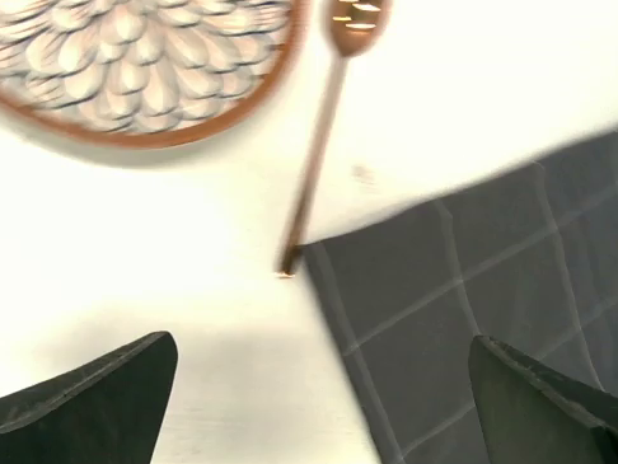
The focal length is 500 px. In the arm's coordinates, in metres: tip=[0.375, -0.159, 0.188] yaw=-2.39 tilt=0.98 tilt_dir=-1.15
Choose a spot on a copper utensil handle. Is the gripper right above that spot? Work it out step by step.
Copper utensil handle: at (290, 253)
Where the gripper would land: (211, 321)
Offset right in the image ≈ 0.049 m
Offset up in the image ≈ 0.043 m
Image right, in the arm's axes = (cos(yaw), sin(yaw)) = (cos(-2.39), sin(-2.39)) = (-0.731, -0.683)
Image up, in the arm's axes = (-sin(yaw), cos(yaw)) = (0.683, -0.731)
Move = offset right · image right + offset up · image up = 0.049 · (-0.731, -0.683) + 0.043 · (0.683, -0.731) = (-0.006, -0.065) m
Goal = tip + move = (0.375, -0.159) + (-0.006, -0.065) = (0.369, -0.224) m
Distance to move = √((-0.006)² + (-0.065)²) = 0.065 m
Lined up (within 0.02 m)? 0.065 ≥ 0.02, so no
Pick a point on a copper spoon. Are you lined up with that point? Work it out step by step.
Copper spoon: at (359, 12)
Where the gripper would land: (211, 321)
Offset right in the image ≈ 0.086 m
Offset up in the image ≈ 0.200 m
Image right, in the arm's axes = (cos(yaw), sin(yaw)) = (cos(-2.39), sin(-2.39)) = (-0.731, -0.683)
Image up, in the arm's axes = (-sin(yaw), cos(yaw)) = (0.683, -0.731)
Move = offset right · image right + offset up · image up = 0.086 · (-0.731, -0.683) + 0.200 · (0.683, -0.731) = (0.074, -0.205) m
Goal = tip + move = (0.375, -0.159) + (0.074, -0.205) = (0.449, -0.364) m
Distance to move = √(0.074² + (-0.205)²) = 0.218 m
Lined up (within 0.02 m)? 0.218 ≥ 0.02, so no
